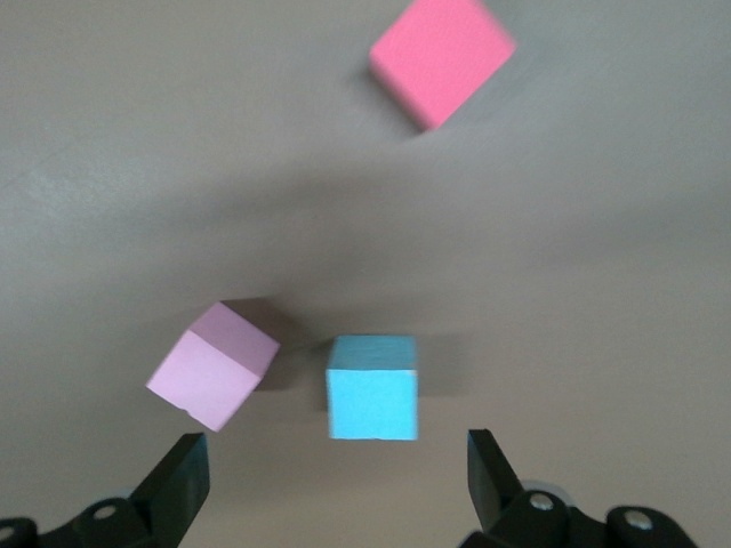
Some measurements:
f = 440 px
What advance is still needed to bring the fingertips level with the light blue block at pixel (371, 385) in cm? Leave out the unit. -> 14.2
fingertips—the pink block at pixel (215, 362) distance in cm? Leave out the unit. -> 17.6
Is the light blue block at pixel (371, 385) left or right of the gripper, and by how much in cm? -> right by 1.5
